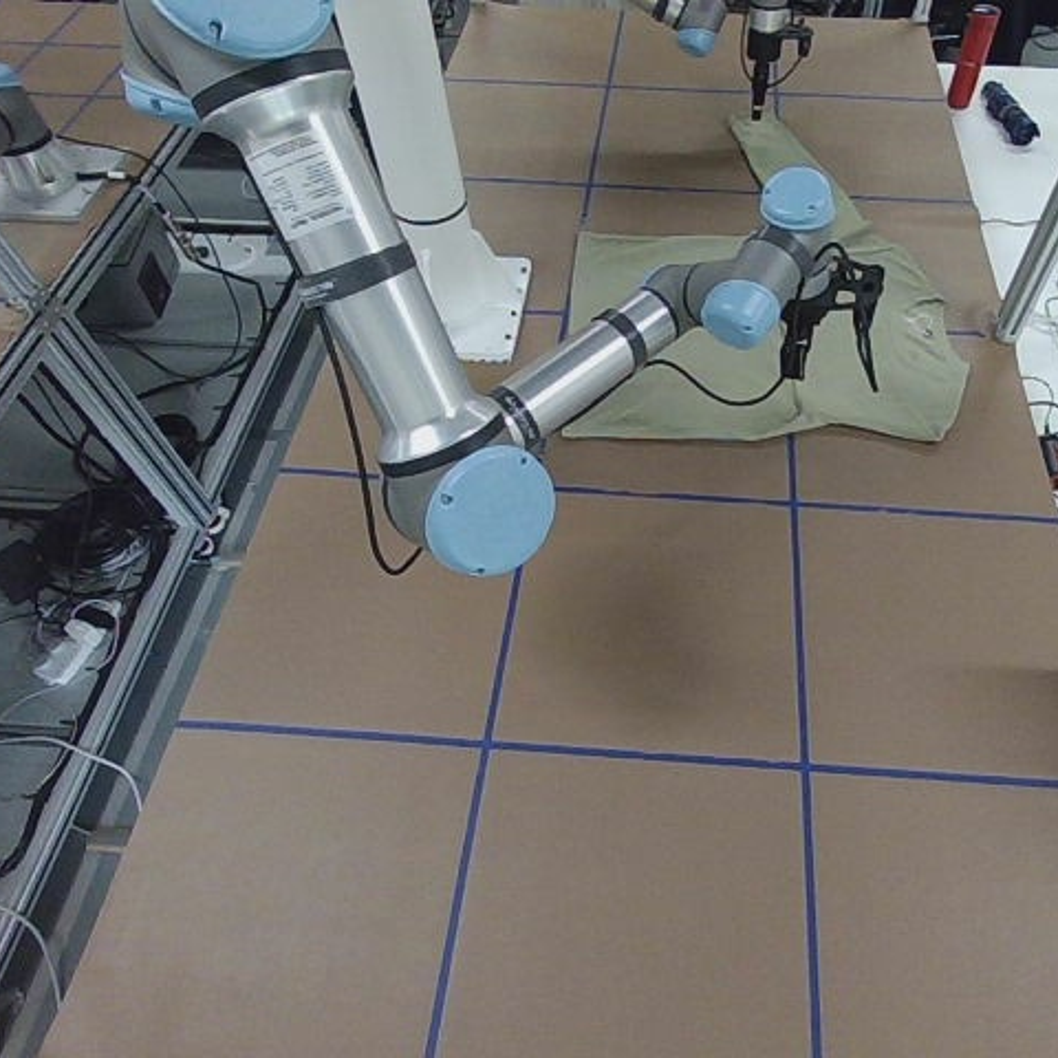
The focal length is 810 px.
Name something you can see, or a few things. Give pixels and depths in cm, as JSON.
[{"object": "dark blue folded umbrella", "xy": [1010, 117], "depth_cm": 200.9}, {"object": "red cylindrical bottle", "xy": [979, 34], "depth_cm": 196.1}, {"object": "white power strip", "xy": [65, 662], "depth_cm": 185.1}]
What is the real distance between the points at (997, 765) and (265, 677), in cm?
94.3
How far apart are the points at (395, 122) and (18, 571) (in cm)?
160.7
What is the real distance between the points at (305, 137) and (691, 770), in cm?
78.1
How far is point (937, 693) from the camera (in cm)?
106.5
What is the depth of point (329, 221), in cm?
60.2
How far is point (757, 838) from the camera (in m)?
0.959
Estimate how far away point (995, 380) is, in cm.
139.4
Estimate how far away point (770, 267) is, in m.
0.863
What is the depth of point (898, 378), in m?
1.398
